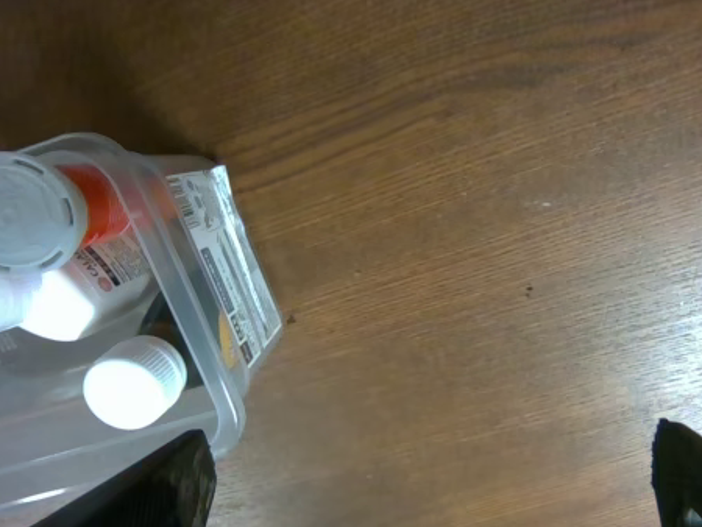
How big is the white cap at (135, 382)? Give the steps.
Physical span: about 2.9 cm
Opposite edges: (106, 353), (165, 412)
Apparent span = sqrt((165 - 106)^2 + (412 - 353)^2) = 83 px
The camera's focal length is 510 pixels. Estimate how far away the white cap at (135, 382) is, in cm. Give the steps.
Depth = focal length * physical span / apparent span = 510 * 2.9 / 83 = 17.8 cm
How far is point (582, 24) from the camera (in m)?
0.239
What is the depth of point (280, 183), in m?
0.270
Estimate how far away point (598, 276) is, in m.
0.272
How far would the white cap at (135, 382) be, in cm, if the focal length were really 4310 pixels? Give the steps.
Depth = focal length * physical span / apparent span = 4310 * 2.9 / 83 = 150.6 cm
